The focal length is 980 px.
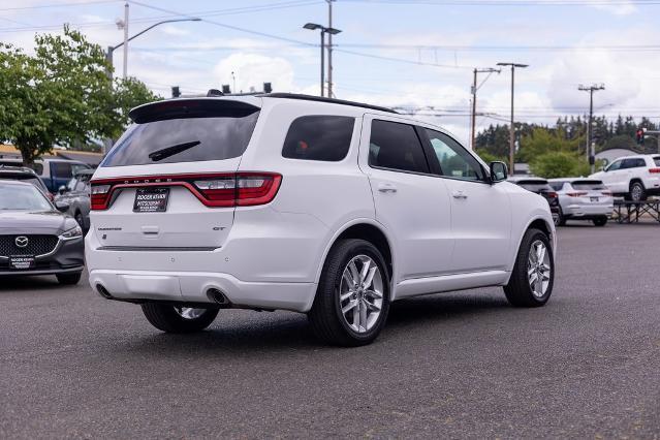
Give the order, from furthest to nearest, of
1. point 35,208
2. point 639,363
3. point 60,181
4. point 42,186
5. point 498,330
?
1. point 60,181
2. point 42,186
3. point 35,208
4. point 498,330
5. point 639,363

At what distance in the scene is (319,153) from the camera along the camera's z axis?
23.2 feet

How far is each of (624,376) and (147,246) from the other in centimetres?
331

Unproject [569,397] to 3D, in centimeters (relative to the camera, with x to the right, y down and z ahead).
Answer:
(133, 98, 543)

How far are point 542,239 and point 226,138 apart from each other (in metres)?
4.21

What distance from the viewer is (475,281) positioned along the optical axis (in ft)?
28.7

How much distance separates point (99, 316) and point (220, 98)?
10.5 feet

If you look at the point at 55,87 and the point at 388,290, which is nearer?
the point at 388,290

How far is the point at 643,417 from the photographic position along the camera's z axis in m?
4.97

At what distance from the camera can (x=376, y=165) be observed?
7582mm

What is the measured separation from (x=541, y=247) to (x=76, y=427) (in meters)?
6.01

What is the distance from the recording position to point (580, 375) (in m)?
6.02

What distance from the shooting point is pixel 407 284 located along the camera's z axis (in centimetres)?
780

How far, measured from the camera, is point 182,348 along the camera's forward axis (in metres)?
7.26

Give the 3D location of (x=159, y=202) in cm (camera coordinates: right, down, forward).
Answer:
(-119, -12, 682)

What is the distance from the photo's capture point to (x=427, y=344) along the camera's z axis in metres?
7.30

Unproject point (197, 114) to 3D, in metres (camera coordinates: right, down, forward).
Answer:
(-0.95, -0.76, 7.04)

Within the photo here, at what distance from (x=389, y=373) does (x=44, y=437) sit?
2.31 m

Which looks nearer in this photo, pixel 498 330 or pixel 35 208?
pixel 498 330

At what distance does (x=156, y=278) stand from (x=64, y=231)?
6.27 metres

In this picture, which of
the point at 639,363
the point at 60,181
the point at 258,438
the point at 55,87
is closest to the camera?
the point at 258,438

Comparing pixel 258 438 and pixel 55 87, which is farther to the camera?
pixel 55 87

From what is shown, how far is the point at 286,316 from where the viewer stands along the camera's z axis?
29.6 ft
